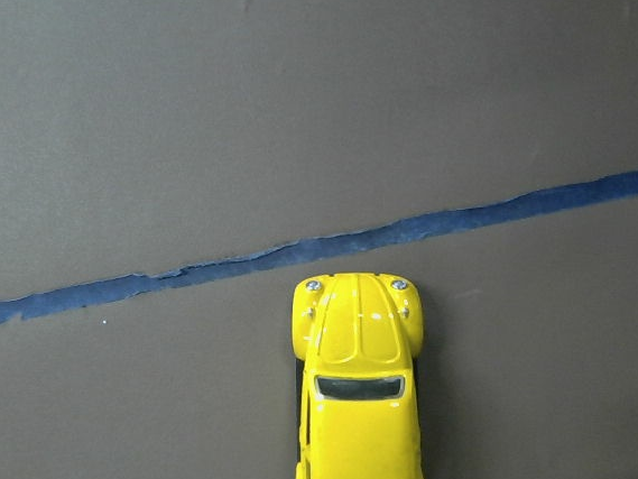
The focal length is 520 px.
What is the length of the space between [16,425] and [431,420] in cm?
16.7

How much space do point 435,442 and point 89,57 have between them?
21.2cm

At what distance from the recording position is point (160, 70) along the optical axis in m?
0.217

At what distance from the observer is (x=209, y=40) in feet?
0.713

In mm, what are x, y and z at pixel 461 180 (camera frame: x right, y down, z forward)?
(57, -24, 211)

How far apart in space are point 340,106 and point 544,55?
0.085 metres

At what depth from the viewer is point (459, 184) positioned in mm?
211

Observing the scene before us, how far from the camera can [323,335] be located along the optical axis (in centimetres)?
18.5

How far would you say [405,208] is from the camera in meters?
0.211

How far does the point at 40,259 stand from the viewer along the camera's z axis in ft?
0.699

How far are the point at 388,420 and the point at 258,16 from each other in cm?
16.6

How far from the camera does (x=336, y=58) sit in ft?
0.707

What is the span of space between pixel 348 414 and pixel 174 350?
0.258ft

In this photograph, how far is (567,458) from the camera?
203 mm

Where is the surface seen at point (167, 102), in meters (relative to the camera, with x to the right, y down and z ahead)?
(-0.063, -0.057, 0.216)

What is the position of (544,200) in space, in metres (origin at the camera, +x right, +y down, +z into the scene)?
(0.090, -0.016, 0.210)

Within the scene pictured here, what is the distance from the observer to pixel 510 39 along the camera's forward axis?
0.703ft

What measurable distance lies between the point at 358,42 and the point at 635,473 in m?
0.202
